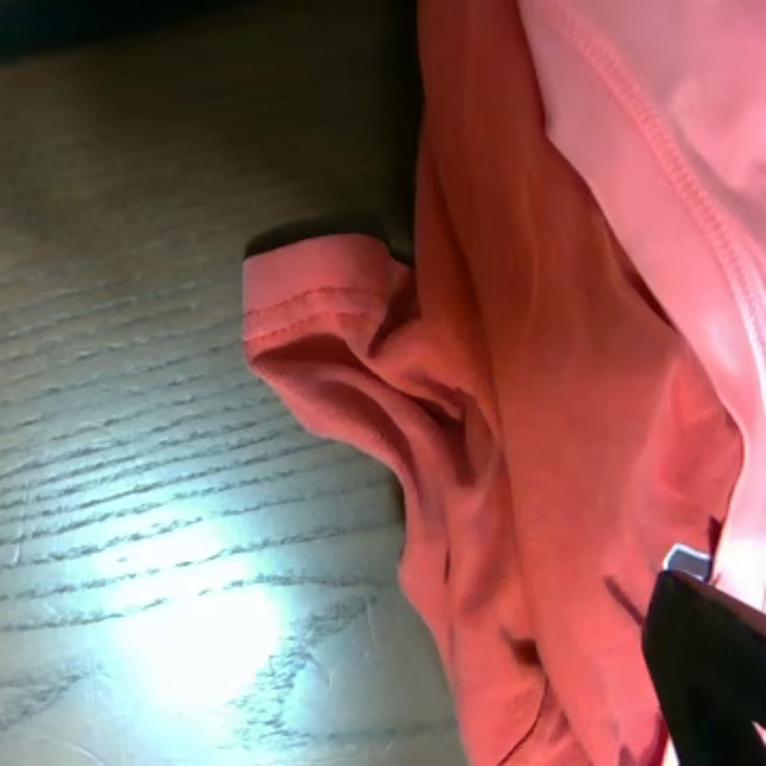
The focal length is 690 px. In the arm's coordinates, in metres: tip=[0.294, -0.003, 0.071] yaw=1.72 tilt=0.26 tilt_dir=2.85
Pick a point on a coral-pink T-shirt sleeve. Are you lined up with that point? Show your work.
Coral-pink T-shirt sleeve: pixel (350, 350)
Where the gripper would land: (265, 451)
Error right in the image ~ 0.019 m
Error up in the image ~ 0.027 m
Image right, in the arm's axes = (cos(yaw), sin(yaw)) = (cos(1.72), sin(1.72)) = (-0.149, 0.989)
Image up, in the arm's axes = (-sin(yaw), cos(yaw)) = (-0.989, -0.149)
Move = error right * image right + error up * image up = 0.019 * (-0.149, 0.989) + 0.027 * (-0.989, -0.149) = (-0.030, 0.015) m
Goal = tip + move = (0.294, -0.003) + (-0.030, 0.015) = (0.264, 0.012) m
Length of the move = sqrt((-0.030)**2 + 0.015**2) = 0.034 m
Lined up (within 0.02 m)? 0.034 >= 0.02, so no
